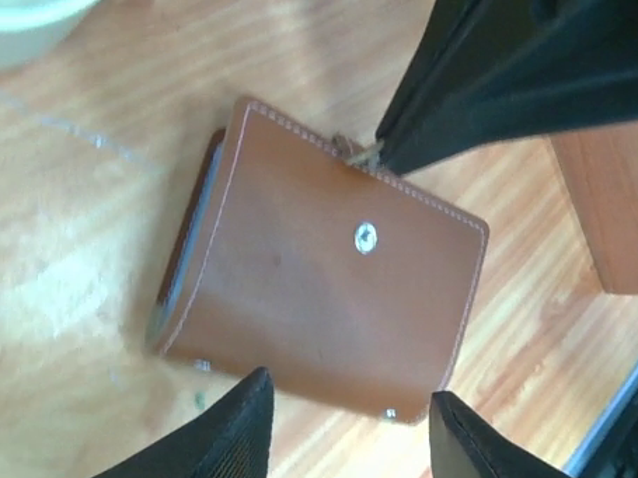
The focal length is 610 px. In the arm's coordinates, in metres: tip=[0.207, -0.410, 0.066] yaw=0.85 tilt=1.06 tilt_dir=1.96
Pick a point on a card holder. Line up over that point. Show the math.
Card holder: at (317, 290)
Going straight down, the gripper lands at: (243, 384)
Offset right in the picture ≈ 0.013 m
Offset up in the picture ≈ 0.030 m
Picture right, in the arm's axes = (cos(yaw), sin(yaw)) = (cos(0.85), sin(0.85)) = (0.660, 0.751)
Picture up, in the arm's axes = (-sin(yaw), cos(yaw)) = (-0.751, 0.660)
Move = offset right × picture right + offset up × picture up = 0.013 × (0.660, 0.751) + 0.030 × (-0.751, 0.660) = (-0.014, 0.030) m
Target = tip + move = (0.207, -0.410) + (-0.014, 0.030) = (0.193, -0.380) m
Length of the move = √((-0.014)² + 0.030²) = 0.033 m
Lined up before the move (within 0.02 m)? 0.033 ≥ 0.02, so no
